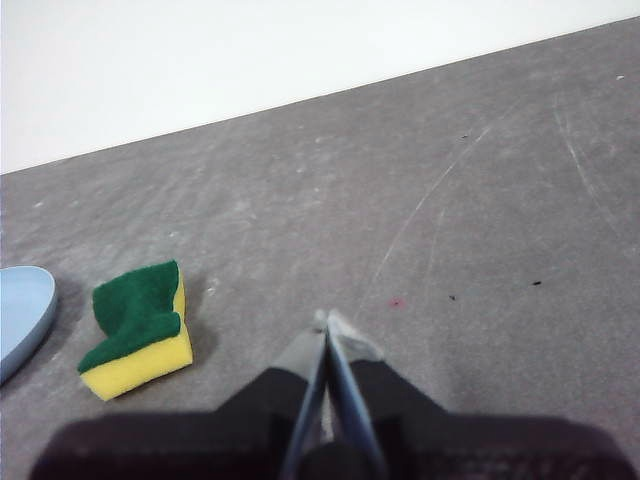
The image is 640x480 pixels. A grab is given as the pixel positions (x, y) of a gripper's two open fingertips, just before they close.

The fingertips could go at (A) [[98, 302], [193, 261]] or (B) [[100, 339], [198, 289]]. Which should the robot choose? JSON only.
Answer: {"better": "B", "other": "misses"}

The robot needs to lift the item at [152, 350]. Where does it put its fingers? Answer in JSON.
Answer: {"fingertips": [[94, 335], [191, 314]]}

